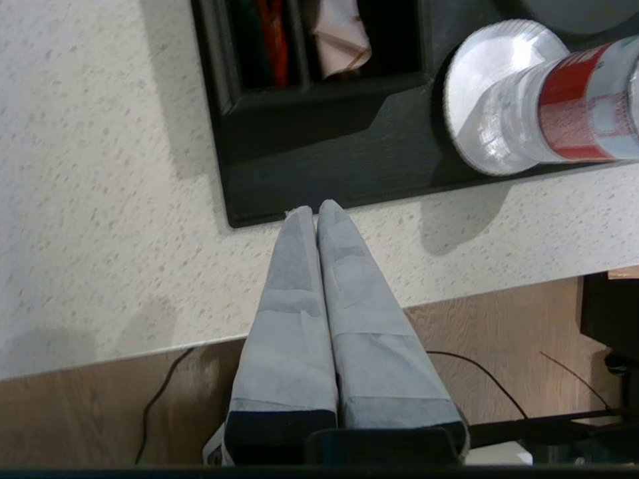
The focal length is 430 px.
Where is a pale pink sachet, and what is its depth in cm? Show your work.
Pixel: (341, 40)
Edge pixels: (316, 40), (364, 28)
Size in the image = √((364 − 316)² + (40 − 28)²) = 49 px
Physical size ≈ 2.6 cm
Depth = focal length × physical size / size in the image = 430 × 2.6 / 49 = 22.8 cm
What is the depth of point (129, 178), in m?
0.286
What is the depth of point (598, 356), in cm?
131.2
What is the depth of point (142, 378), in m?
1.079
